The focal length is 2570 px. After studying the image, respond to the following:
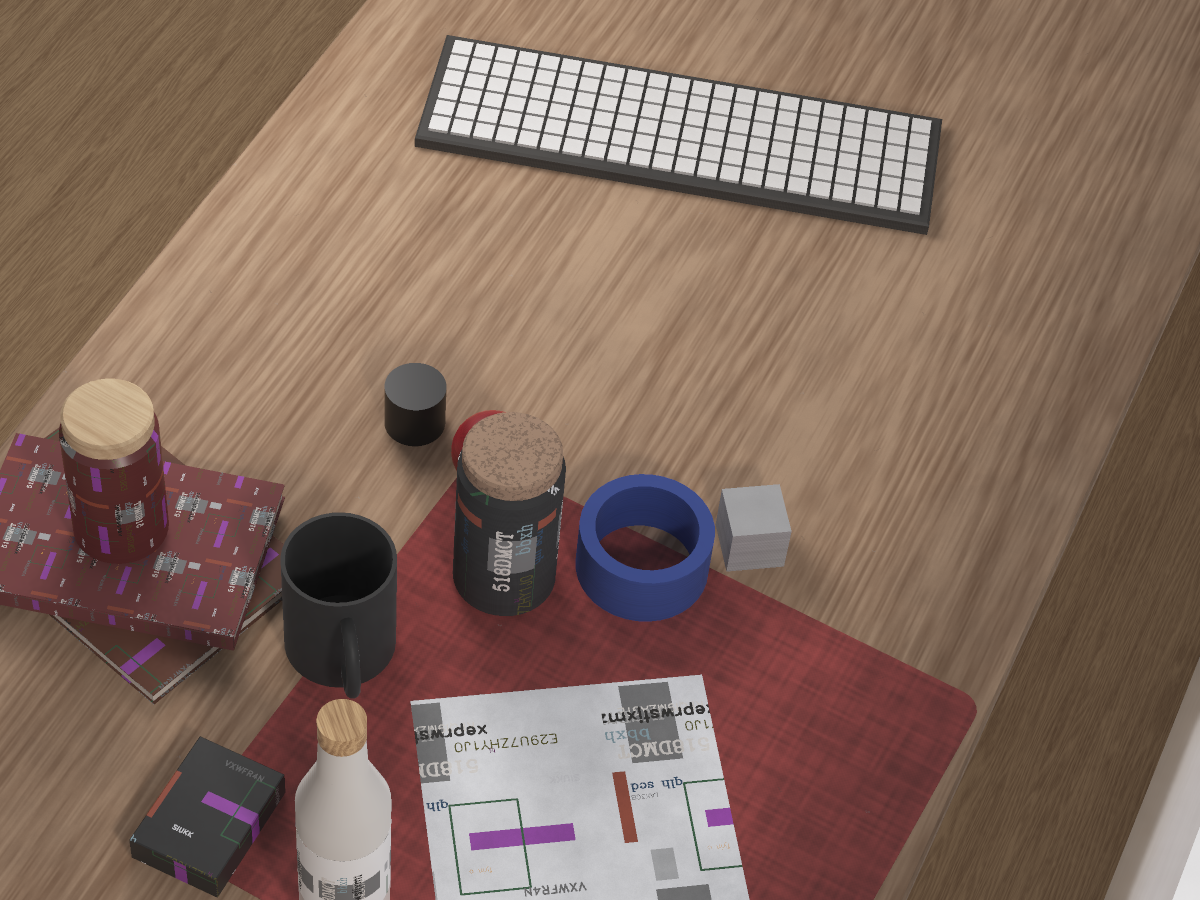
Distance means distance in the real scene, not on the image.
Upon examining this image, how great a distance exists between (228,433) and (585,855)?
0.447m

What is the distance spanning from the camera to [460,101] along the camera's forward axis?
2.169m

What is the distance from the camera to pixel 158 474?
1786 mm

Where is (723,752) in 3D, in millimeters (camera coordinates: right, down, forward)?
(87, 213, 1804)

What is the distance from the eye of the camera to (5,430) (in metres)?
2.749

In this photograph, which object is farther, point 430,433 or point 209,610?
point 430,433

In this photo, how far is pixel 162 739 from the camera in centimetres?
177.9

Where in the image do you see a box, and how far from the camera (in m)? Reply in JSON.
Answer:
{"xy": [207, 816], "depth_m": 1.715}

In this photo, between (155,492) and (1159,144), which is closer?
(155,492)

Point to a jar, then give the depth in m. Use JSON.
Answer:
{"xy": [508, 513], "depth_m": 1.760}

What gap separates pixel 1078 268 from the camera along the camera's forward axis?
212.1cm

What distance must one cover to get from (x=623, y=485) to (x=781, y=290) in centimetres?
28.3

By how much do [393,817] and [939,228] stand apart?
72.0 centimetres

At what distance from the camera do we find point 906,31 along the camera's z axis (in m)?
2.288

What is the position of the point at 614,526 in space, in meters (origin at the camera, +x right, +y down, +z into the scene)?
(0.011, 0.057, 1.914)

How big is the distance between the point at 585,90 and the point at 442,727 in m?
0.640

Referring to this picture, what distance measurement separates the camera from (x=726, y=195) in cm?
213.4

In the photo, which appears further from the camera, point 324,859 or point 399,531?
point 399,531

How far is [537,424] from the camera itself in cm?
178.0
